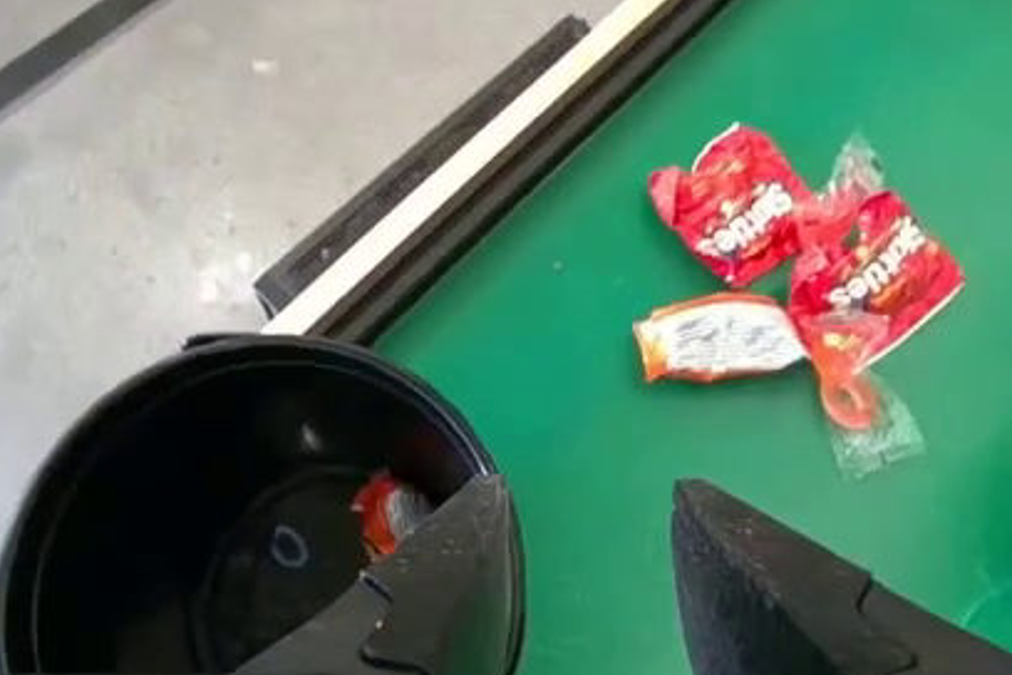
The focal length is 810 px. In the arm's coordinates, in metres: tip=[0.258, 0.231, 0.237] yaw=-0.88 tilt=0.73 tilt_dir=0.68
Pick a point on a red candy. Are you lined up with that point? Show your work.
Red candy: at (725, 202)
Going straight down, the gripper lands at: (540, 632)
Error right in the picture ≈ 0.090 m
Error up in the picture ≈ 0.195 m
Picture right, in the arm's axes = (cos(yaw), sin(yaw)) = (cos(-0.88), sin(-0.88)) = (0.637, -0.771)
Picture up, in the arm's axes = (-sin(yaw), cos(yaw)) = (0.771, 0.637)
Move = error right × picture right + error up × picture up = 0.090 × (0.637, -0.771) + 0.195 × (0.771, 0.637) = (0.208, 0.055) m
Target = tip + move = (0.258, 0.231) + (0.208, 0.055) = (0.466, 0.286) m
Length of the move = √(0.208² + 0.055²) = 0.215 m
Lined up (within 0.02 m)? 0.215 ≥ 0.02, so no
